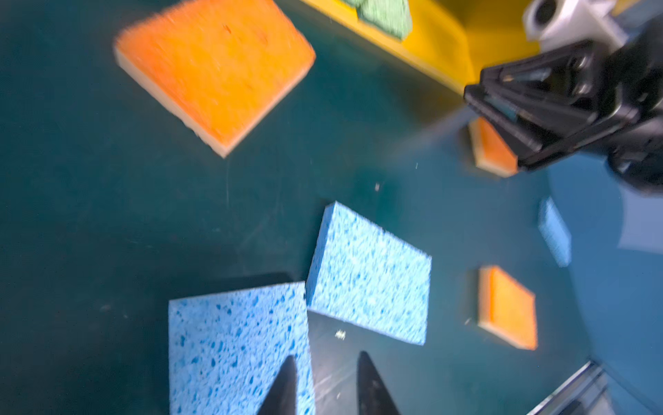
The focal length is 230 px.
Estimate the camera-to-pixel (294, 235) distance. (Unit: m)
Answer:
0.169 metres
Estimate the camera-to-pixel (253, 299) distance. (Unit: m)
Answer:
0.135 metres
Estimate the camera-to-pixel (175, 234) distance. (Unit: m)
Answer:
0.130 metres
